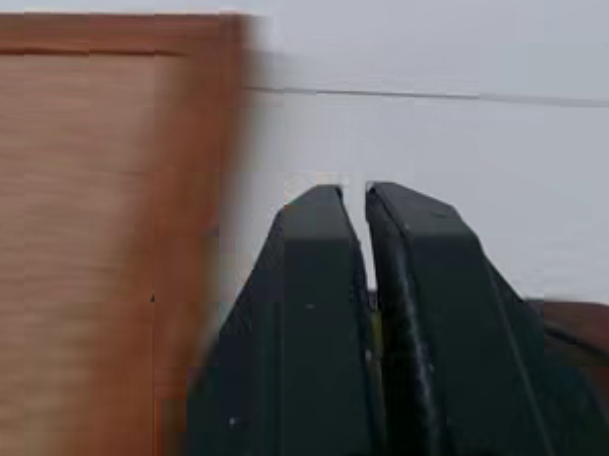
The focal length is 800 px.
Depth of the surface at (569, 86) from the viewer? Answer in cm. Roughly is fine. 22
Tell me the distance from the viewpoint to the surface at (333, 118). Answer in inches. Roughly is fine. 8
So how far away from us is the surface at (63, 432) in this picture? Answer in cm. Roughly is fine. 14
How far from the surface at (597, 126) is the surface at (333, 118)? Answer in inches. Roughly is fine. 3
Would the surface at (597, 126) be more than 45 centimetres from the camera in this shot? Nope.
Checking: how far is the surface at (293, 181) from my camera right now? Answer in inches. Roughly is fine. 7
